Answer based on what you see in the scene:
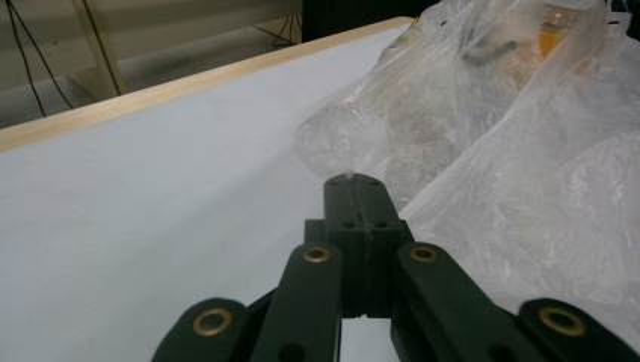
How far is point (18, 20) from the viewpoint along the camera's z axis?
101.0 centimetres

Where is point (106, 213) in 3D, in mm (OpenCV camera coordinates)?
(-153, 23, 233)

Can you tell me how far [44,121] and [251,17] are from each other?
5.260 ft

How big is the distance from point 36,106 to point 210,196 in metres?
1.662

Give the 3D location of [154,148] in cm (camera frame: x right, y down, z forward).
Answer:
(-14.5, -2.9, 28.6)

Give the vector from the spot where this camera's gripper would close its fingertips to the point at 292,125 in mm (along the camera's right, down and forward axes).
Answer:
(-38, -63, 218)

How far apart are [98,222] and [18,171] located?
0.090 meters

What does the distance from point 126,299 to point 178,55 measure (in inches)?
78.62

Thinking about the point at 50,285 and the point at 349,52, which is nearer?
the point at 50,285

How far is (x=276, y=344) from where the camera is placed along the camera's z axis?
4.9 centimetres

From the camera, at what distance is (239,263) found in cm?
21.7

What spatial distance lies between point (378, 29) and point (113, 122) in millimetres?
459

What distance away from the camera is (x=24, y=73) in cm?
108.4

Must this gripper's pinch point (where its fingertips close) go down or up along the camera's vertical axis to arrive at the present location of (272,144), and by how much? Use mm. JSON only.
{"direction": "up", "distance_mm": 42}

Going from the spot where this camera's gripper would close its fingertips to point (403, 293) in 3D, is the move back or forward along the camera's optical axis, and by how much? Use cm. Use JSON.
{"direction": "back", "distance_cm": 4.5}

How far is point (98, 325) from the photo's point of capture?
0.181 m

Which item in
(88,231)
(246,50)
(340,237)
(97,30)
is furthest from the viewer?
(246,50)

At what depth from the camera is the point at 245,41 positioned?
6.950ft

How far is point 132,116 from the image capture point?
0.314m

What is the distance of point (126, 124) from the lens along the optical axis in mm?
305

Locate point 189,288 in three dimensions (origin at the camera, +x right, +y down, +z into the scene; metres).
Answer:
(-0.081, 0.066, 0.201)

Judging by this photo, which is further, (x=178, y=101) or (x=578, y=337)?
(x=178, y=101)

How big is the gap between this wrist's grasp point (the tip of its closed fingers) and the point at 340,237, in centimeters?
3.3

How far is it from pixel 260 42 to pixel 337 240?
2.284 m

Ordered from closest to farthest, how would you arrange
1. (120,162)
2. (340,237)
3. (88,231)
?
(340,237)
(88,231)
(120,162)

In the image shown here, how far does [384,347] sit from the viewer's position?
18.9 centimetres

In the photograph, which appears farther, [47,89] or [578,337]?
[47,89]
